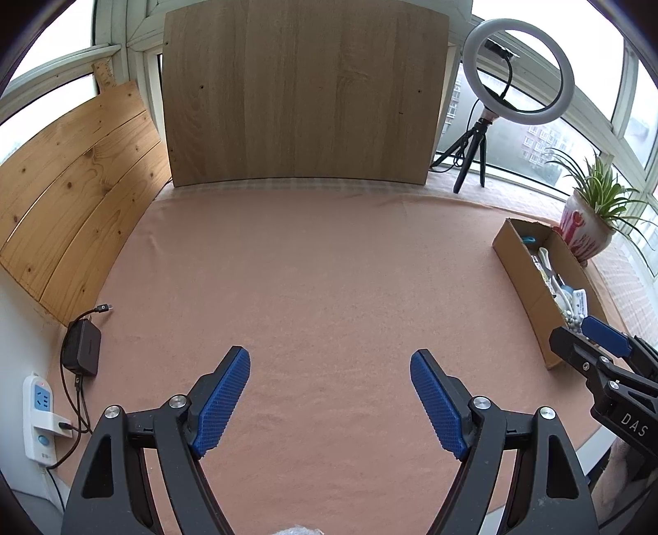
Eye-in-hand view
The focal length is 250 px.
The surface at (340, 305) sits 29.8 centimeters from the camera.
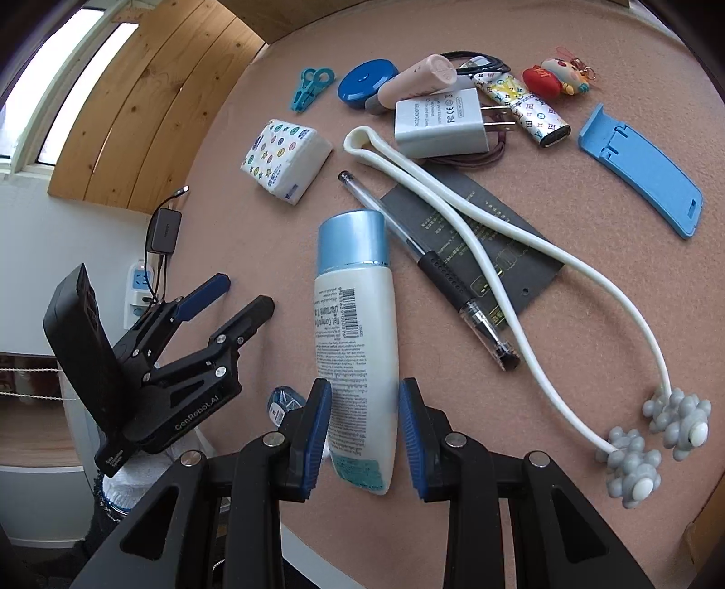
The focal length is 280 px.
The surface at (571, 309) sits 9.8 centimeters from the camera.
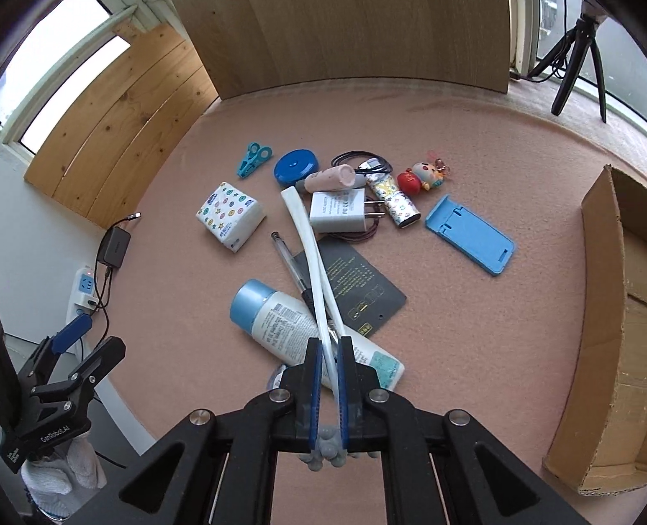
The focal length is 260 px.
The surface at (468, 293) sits 17.7 centimeters from the camera.
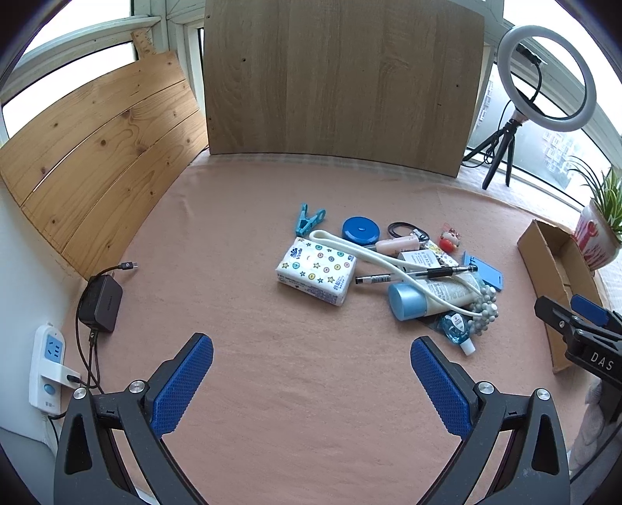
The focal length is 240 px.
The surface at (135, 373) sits 19.2 centimeters from the camera.
